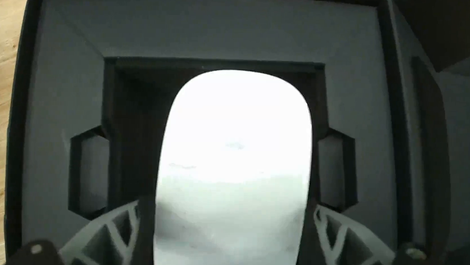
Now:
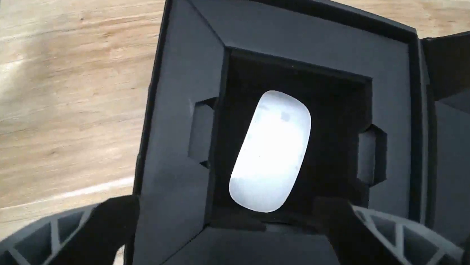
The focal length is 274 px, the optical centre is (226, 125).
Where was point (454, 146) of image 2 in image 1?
out of view
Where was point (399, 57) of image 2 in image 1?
[365, 27]
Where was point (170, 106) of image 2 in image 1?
[43, 146]
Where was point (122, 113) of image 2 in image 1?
hidden
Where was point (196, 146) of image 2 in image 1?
[88, 191]
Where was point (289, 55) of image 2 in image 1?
[196, 53]
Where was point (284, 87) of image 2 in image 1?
hidden
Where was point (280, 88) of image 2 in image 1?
hidden
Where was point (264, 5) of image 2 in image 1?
out of view
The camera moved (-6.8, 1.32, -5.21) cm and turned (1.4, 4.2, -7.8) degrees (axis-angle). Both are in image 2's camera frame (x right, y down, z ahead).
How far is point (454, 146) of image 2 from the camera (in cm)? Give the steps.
In image 1: out of view, so can't triangulate
Estimated depth ≈ 39.1 cm
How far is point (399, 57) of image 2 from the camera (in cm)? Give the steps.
In image 1: (365, 27)
Lens distortion: too large to triangulate
Estimated depth ≈ 22.3 cm
